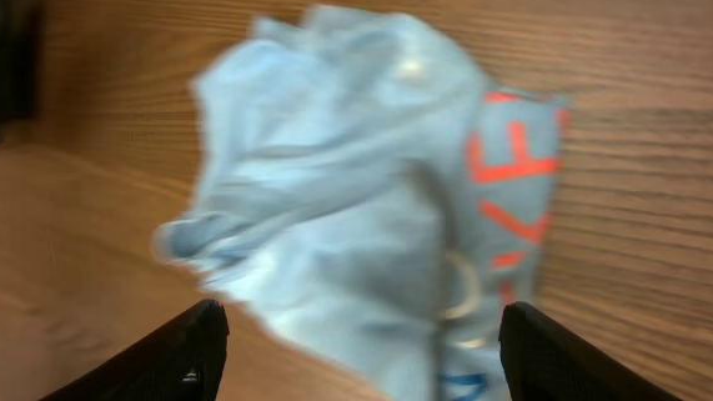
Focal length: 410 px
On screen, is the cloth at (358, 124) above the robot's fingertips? yes
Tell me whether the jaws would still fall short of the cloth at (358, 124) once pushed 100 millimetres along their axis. yes
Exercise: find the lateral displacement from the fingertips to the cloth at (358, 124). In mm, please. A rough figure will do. left: 3 millimetres
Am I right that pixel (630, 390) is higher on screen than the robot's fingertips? no
